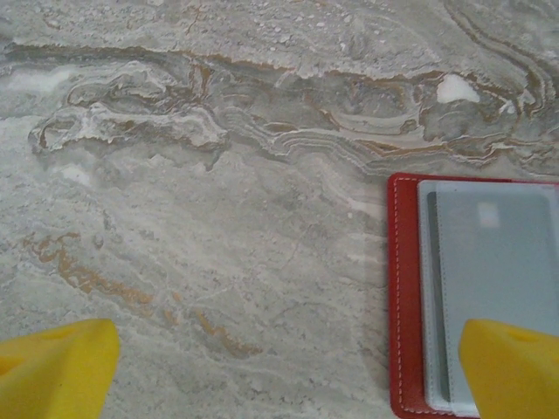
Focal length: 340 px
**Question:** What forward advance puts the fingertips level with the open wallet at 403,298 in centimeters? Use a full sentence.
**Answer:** The open wallet at 403,298 lies ahead of the gripper tips, along the gripper axis, by 5.0 centimeters.

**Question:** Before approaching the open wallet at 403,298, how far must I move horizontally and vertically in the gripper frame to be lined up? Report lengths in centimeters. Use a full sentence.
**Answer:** To center the open wallet at 403,298 on the tool axis, the gripper moves 5.0 centimeters to the right and 2.7 centimeters down.

